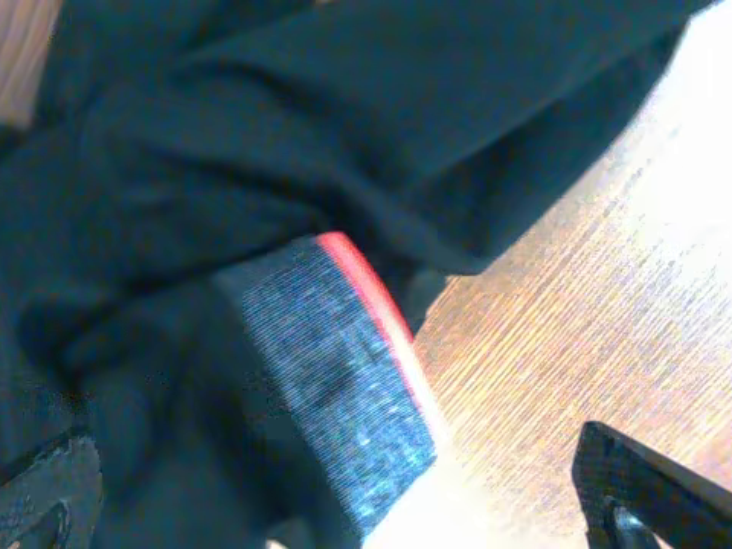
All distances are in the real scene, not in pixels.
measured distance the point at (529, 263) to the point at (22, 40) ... 9.2 inches
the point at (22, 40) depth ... 7.9 inches
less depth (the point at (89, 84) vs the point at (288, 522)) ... the point at (288, 522)
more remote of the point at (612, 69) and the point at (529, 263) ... the point at (529, 263)
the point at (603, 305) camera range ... 8.6 inches
